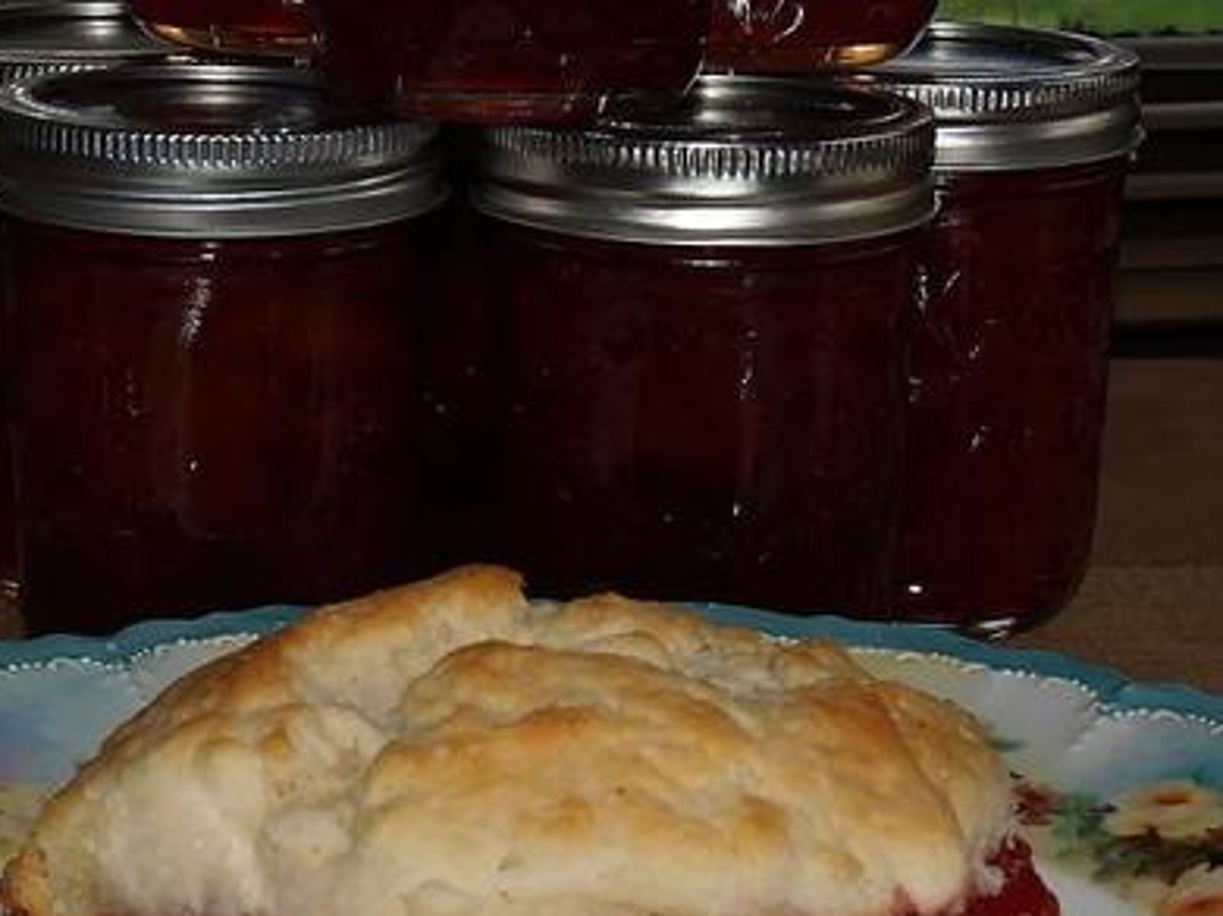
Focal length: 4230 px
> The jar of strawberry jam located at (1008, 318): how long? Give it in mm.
It's about 102 mm long.
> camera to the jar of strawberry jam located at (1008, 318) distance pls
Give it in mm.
Approximately 713 mm.
